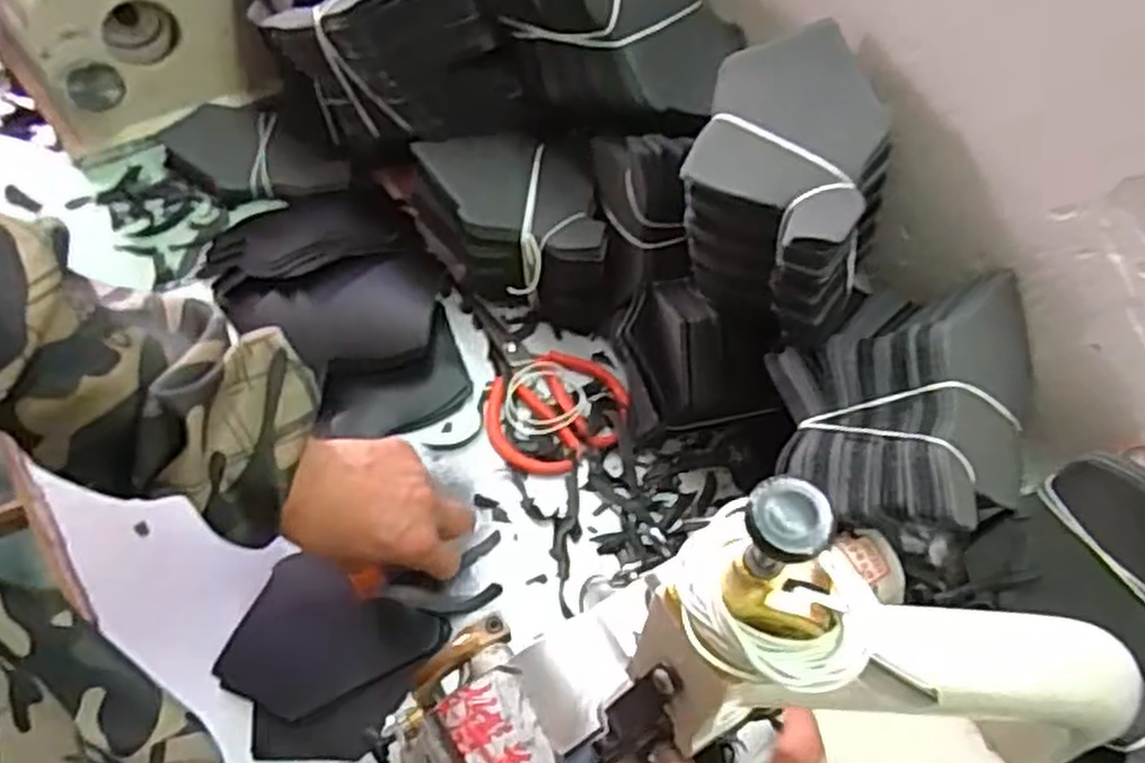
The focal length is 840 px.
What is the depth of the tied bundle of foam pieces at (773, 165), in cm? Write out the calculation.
Endpoints: (830, 21), (740, 320)
True span ≈ 19.0 cm
Span in the image = sqrt((830 - 740)^2 + (320 - 21)^2) = 312 px
Depth = focal length * true span / span in the image = 840 * 19.0 / 312 = 51.2 cm
